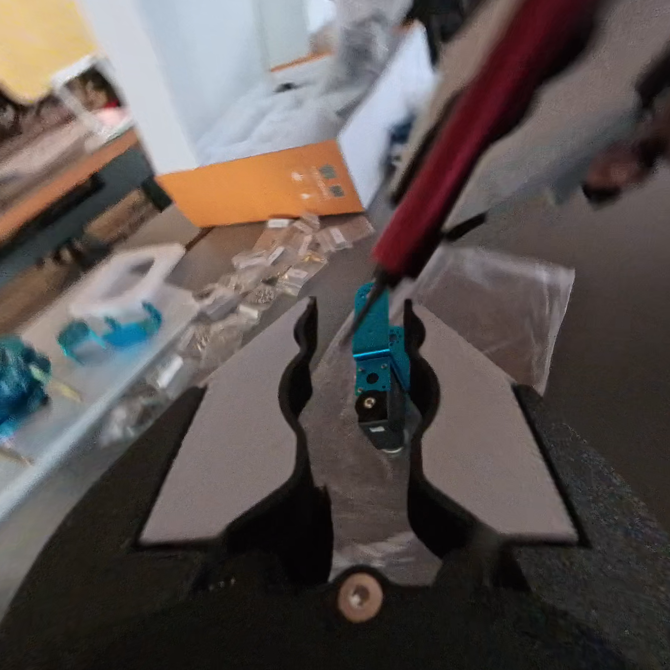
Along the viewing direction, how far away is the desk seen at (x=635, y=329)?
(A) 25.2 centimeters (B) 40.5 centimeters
(A) 25.2 centimeters
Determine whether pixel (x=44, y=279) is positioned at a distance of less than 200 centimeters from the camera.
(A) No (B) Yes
(A) No
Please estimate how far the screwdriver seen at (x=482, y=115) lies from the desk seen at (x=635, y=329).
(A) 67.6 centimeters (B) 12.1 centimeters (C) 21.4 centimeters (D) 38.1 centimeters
(C) 21.4 centimeters
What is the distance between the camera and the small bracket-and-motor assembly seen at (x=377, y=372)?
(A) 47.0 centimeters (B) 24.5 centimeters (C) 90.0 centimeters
(B) 24.5 centimeters
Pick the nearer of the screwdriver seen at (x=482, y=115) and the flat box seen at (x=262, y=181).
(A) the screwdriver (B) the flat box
(A) the screwdriver
